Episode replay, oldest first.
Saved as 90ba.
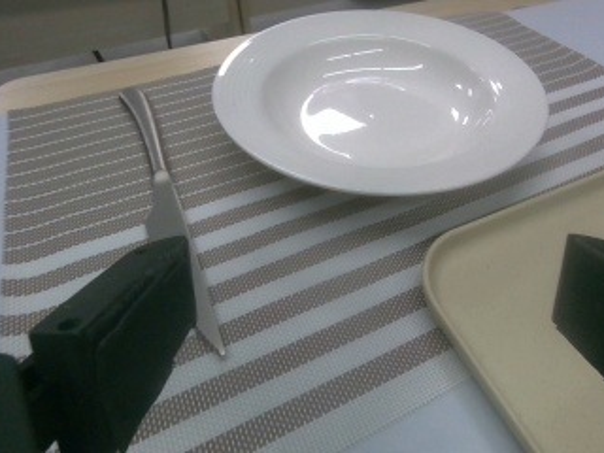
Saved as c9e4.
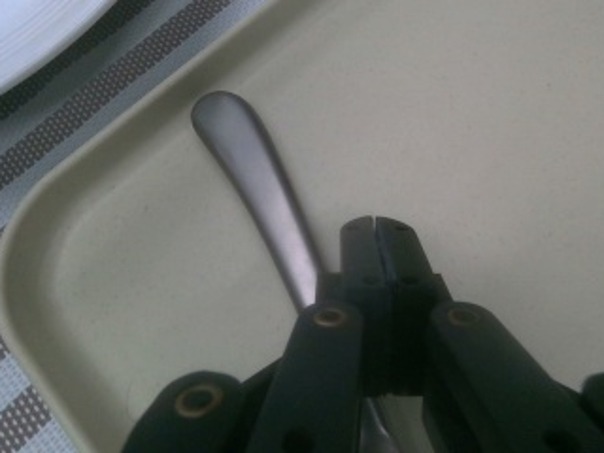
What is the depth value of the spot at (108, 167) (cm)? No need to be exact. 13
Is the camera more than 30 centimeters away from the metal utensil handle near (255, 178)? Nope.
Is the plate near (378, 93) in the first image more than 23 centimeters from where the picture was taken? Yep.
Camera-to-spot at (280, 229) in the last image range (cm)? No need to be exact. 12
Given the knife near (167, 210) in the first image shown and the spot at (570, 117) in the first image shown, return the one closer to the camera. knife near (167, 210) in the first image shown
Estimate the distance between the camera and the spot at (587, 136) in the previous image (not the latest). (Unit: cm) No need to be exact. 27
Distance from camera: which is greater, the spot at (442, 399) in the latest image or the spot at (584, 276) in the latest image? spot at (584, 276) in the latest image
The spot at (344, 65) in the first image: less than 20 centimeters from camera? Nope.
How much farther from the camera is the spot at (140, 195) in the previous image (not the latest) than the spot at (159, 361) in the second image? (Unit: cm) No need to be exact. 14
